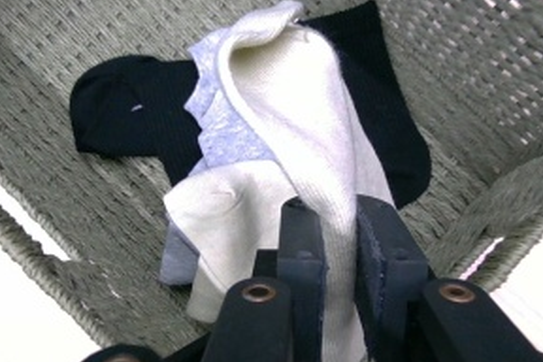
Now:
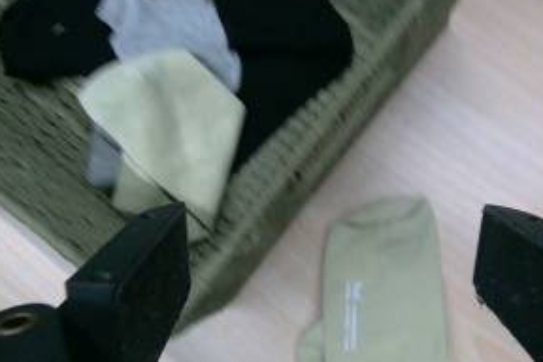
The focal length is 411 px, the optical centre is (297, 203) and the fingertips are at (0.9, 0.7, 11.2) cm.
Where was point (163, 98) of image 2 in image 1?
[249, 213]
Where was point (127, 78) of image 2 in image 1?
[217, 190]
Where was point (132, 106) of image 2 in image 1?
[220, 220]
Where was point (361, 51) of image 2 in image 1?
[439, 176]
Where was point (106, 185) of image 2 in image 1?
[177, 283]
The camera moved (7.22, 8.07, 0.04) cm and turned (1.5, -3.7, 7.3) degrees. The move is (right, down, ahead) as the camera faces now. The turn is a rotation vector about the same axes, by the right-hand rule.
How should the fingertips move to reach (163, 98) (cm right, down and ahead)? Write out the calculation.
Same point in image 1: (249, 213)
Lens distortion: small
Corrected for the turn = (249, 213) rotated by (-1.5, 3.7, -7.3) degrees = (278, 228)
Disparity in y = 228 - 98 = 130 px
Pixels from centre = 228 - 203 = 25 px
Depth = (focal length * move down - pixels from centre * move ahead) / disparity = (411 * 8.07 - 25 * 0.04) / 130 = (3316.77 - 1) / 130 = 3315.77 / 130 = 25.5 cm
Right of the camera = (x - centre x) * depth / focal length = (163 - 297) * 25.5 / 411 = -8.3 cm
Down from the camera = (y - centre y) * depth / focal length = (98 - 203) * 25.5 / 411 = -6.5 cm
From the fingertips = (right, down, depth) - fingertips = (-8.3, -6.5, 25.5) - (0.9, 0.7, 11.2) = (-9.2, -7.2, 14.3) cm
Between the fingers? no
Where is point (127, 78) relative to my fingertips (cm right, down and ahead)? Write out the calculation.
Same point in image 1: (217, 190)
Lens distortion: small
Corrected for the turn = (217, 190) rotated by (-1.5, 3.7, -7.3) degrees = (244, 209)
Disparity in y = 209 - 78 = 131 px
Pixels from centre = 209 - 203 = 6 px
Depth = (focal length * move down - pixels from centre * move ahead) / disparity = (411 * 8.07 - 6 * 0.04) / 131 = (3316.77 - 0.24) / 131 = 3316.53 / 131 = 25.3 cm
Right of the camera = (x - centre x) * depth / focal length = (127 - 297) * 25.3 / 411 = -10.5 cm
Down from the camera = (y - centre y) * depth / focal length = (78 - 203) * 25.3 / 411 = -7.7 cm
From the fingertips = (right, down, depth) - fingertips = (-10.5, -7.7, 25.3) - (0.9, 0.7, 11.2) = (-11.4, -8.4, 14.1) cm
Between the fingers? no
